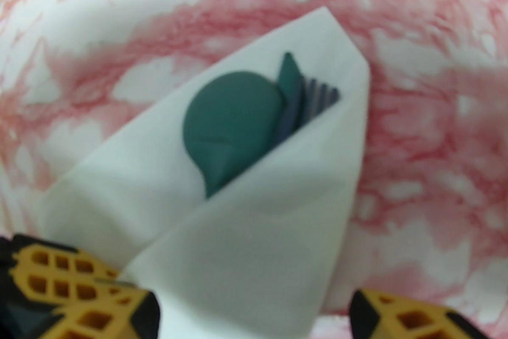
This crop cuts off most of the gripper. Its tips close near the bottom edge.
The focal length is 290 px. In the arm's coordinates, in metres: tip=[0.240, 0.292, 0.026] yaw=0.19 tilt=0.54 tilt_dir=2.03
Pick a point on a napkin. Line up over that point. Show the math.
Napkin: pixel (263, 254)
Going straight down, the gripper lands at: (267, 293)
Error right in the image ≈ -0.002 m
Error up in the image ≈ 0.017 m
Image right, in the arm's axes = (cos(yaw), sin(yaw)) = (cos(0.19), sin(0.19)) = (0.982, 0.189)
Image up, in the arm's axes = (-sin(yaw), cos(yaw)) = (-0.189, 0.982)
Move = error right · image right + error up · image up = -0.002 · (0.982, 0.189) + 0.017 · (-0.189, 0.982) = (-0.005, 0.016) m
New position = tip + move = (0.240, 0.292) + (-0.005, 0.016) = (0.235, 0.308) m
Distance to move = √((-0.005)² + 0.016²) = 0.017 m
Lined up to begin with (within 0.02 m)? 0.017 < 0.02, so yes
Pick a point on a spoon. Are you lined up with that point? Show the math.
Spoon: pixel (231, 122)
Going straight down, the gripper lands at: (267, 293)
Error right in the image ≈ -0.012 m
Error up in the image ≈ 0.068 m
Image right, in the arm's axes = (cos(yaw), sin(yaw)) = (cos(0.19), sin(0.19)) = (0.982, 0.189)
Image up, in the arm's axes = (-sin(yaw), cos(yaw)) = (-0.189, 0.982)
Move = error right · image right + error up · image up = -0.012 · (0.982, 0.189) + 0.068 · (-0.189, 0.982) = (-0.025, 0.065) m
New position = tip + move = (0.240, 0.292) + (-0.025, 0.065) = (0.215, 0.357) m
Distance to move = √((-0.025)² + 0.065²) = 0.070 m
Lined up (within 0.02 m)? 0.070 ≥ 0.02, so no
